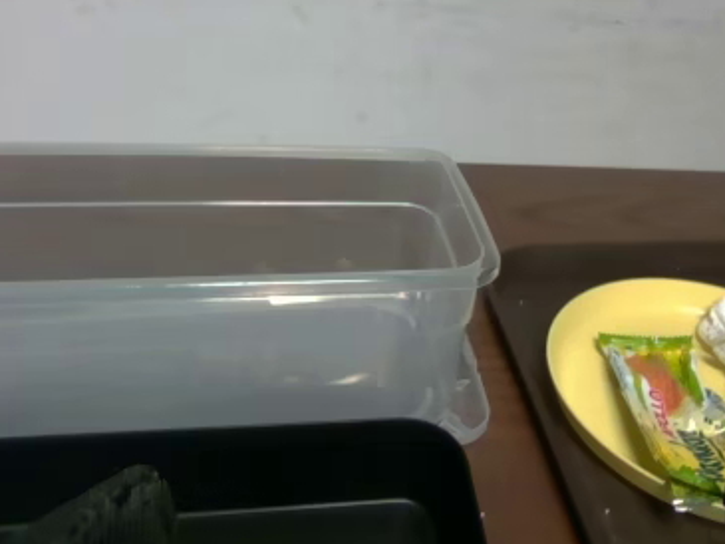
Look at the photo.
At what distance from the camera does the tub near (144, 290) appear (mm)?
255 mm
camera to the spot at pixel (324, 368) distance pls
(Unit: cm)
28.4 cm
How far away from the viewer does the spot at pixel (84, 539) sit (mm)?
83 mm
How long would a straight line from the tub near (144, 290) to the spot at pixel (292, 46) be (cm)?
36.2 cm
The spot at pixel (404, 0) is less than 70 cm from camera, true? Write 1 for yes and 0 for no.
1
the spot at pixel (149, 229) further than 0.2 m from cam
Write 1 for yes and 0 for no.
1
